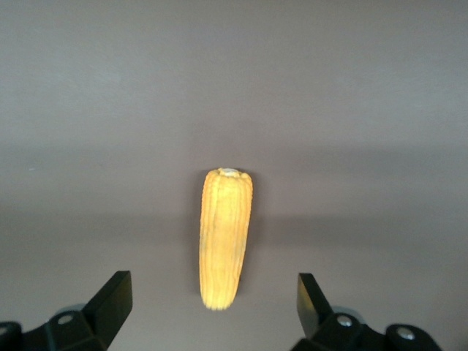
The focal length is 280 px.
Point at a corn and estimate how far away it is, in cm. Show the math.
Location: (228, 188)
Opposite edges: (199, 237), (246, 241)
Span in pixels = √((246 − 199)² + (241 − 237)²) = 47 px
Actual span ≈ 4.8 cm
Depth = focal length × actual span ÷ span in pixels = 280 × 4.8 ÷ 47 = 28.6 cm
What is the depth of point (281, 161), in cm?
30.6
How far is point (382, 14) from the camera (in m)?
0.27
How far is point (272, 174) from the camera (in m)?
0.31
